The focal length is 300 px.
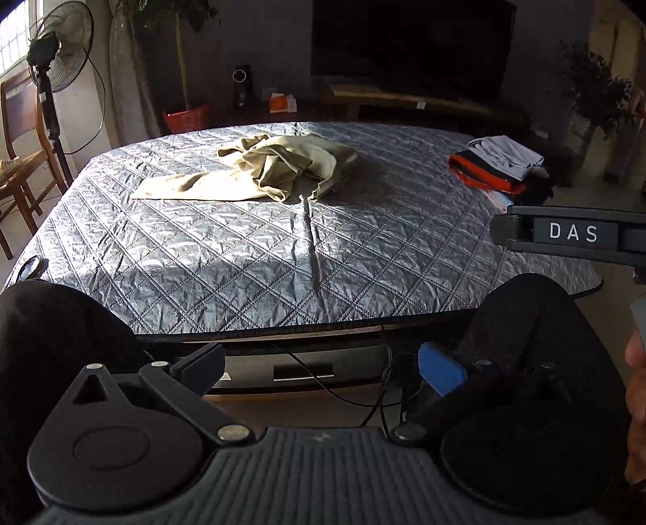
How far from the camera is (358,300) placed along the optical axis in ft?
1.322

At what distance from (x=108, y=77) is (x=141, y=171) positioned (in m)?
0.860

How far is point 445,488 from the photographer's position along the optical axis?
0.041 m

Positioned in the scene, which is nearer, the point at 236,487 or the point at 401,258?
the point at 236,487

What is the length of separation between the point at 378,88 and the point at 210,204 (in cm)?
119.3

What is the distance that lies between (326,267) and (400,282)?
0.361 ft

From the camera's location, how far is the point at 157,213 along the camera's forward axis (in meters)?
0.498

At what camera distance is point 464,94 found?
1.324 m

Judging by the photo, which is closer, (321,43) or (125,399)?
(125,399)

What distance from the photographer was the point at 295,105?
1303 millimetres

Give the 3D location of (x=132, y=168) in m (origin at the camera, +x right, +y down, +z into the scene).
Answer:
(-0.490, -0.273, 0.632)

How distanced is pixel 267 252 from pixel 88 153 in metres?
1.293

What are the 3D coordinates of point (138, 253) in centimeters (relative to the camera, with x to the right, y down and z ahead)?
(-28.5, -3.1, 40.5)

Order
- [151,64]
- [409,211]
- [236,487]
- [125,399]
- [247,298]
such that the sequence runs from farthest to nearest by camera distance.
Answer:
[151,64]
[409,211]
[247,298]
[125,399]
[236,487]

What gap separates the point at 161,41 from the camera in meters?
0.932

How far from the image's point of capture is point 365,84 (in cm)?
125.5

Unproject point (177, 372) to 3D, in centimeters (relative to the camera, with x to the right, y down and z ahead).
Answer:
(-5.2, 3.5, 9.5)

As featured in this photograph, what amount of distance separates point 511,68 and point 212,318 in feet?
7.312

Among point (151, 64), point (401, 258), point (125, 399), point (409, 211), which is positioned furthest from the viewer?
point (151, 64)

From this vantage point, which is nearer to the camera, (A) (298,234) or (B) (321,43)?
(A) (298,234)

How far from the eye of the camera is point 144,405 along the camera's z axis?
80 millimetres

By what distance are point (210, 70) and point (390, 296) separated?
137.9 cm

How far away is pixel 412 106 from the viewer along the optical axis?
1327 mm
